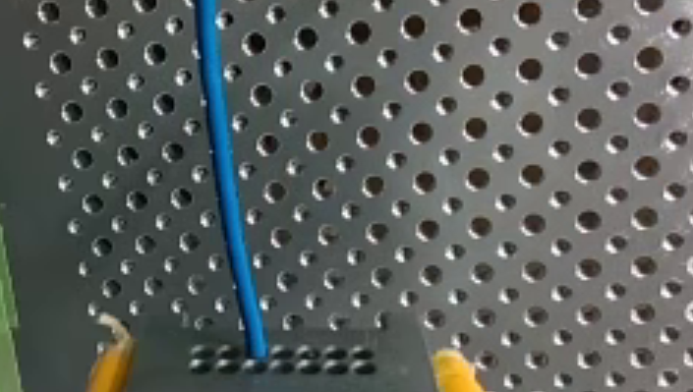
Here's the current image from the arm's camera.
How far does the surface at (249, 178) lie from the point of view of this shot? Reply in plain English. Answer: I'd say 35.9 cm.
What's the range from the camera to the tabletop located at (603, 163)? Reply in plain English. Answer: Somewhere near 34.2 cm.
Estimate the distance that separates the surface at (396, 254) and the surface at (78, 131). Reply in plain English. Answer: Roughly 14.1 cm in a straight line.
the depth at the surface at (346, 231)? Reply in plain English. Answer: Roughly 36.2 cm from the viewpoint.
